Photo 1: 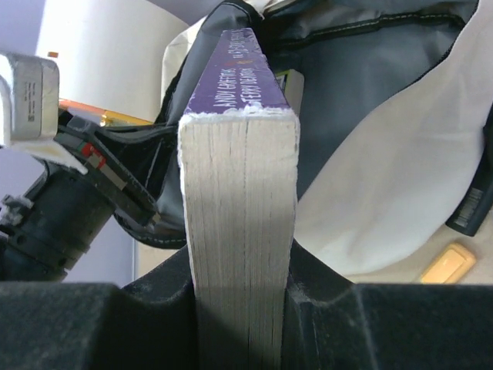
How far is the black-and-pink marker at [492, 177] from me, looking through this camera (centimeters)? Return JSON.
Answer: {"value_cm": 26.0}
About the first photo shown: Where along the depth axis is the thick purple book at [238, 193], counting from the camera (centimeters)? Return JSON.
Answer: {"value_cm": 6.5}
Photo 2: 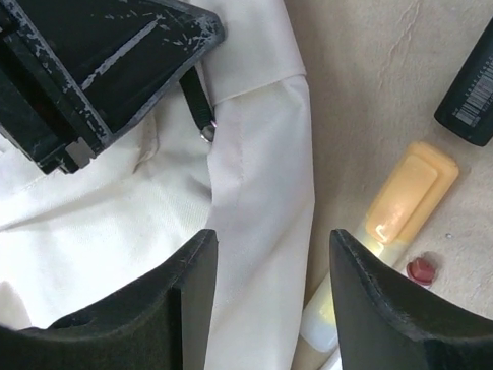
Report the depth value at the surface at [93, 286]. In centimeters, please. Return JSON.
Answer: {"value_cm": 25.9}
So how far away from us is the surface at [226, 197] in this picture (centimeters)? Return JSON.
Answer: {"value_cm": 19.1}
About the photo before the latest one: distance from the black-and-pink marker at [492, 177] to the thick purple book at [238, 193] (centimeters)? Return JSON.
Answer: {"value_cm": 27.6}
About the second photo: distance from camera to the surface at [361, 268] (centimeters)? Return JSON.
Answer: {"value_cm": 10.3}
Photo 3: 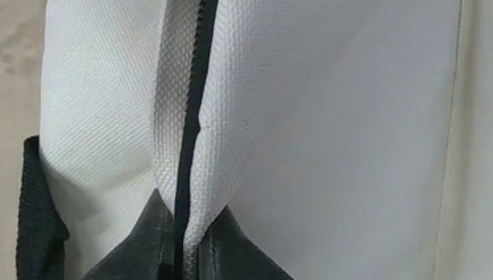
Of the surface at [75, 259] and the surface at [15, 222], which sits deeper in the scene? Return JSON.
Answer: {"value": "surface at [15, 222]"}
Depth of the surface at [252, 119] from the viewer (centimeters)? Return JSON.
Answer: {"value_cm": 12.0}
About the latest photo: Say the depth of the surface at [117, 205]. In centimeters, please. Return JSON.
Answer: {"value_cm": 16.8}
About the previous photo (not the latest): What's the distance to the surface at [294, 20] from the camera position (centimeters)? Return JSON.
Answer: {"value_cm": 22.4}
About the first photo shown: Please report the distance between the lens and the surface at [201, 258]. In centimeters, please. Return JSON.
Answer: {"value_cm": 7.0}
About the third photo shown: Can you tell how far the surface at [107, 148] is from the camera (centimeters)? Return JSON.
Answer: {"value_cm": 16.2}
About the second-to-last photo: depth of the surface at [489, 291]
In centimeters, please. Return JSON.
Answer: {"value_cm": 17.7}
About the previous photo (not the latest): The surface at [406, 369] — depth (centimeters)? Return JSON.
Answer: {"value_cm": 6.0}
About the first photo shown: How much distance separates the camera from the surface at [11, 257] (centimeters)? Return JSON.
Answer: {"value_cm": 20.7}
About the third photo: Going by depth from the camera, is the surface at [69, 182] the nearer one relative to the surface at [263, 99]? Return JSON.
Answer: {"value": false}
